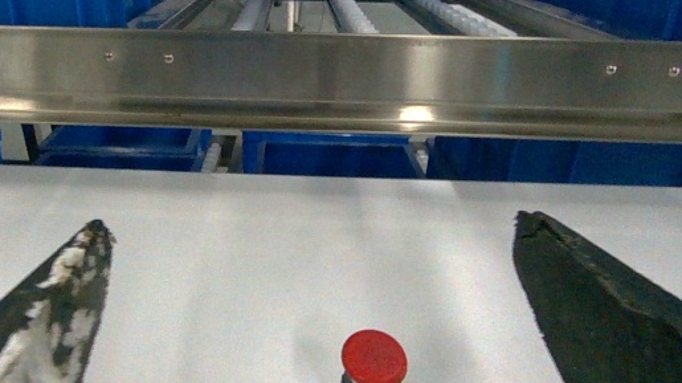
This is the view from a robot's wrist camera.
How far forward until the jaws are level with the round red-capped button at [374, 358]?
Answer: 12.0 centimetres.
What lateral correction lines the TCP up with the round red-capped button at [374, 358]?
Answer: Right: 5.3 centimetres.
